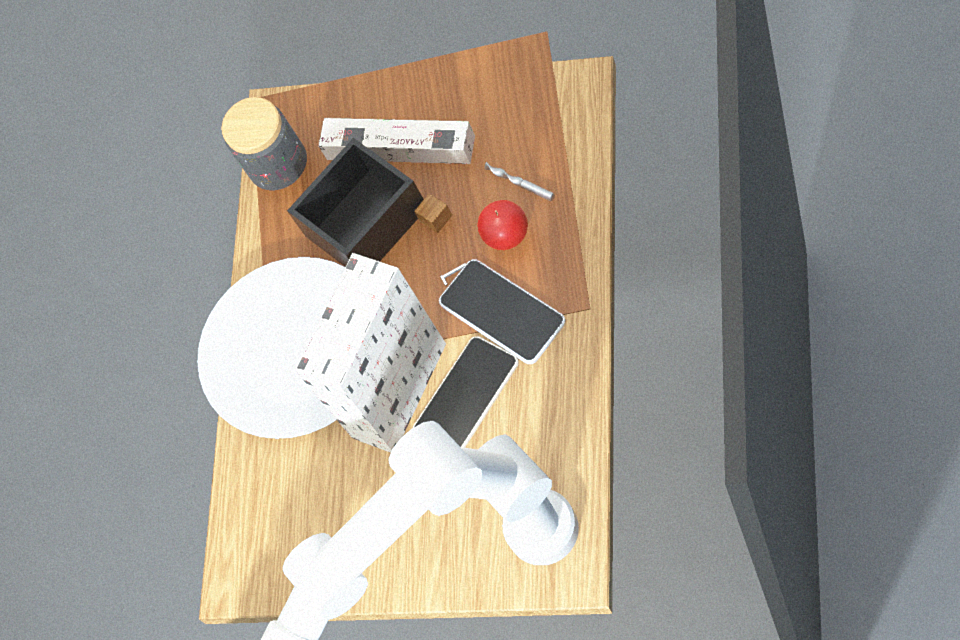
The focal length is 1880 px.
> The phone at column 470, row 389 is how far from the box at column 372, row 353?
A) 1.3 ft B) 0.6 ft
B)
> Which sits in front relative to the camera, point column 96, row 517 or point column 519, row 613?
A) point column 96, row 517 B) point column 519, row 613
B)
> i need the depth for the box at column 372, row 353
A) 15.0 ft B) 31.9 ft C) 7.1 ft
C)
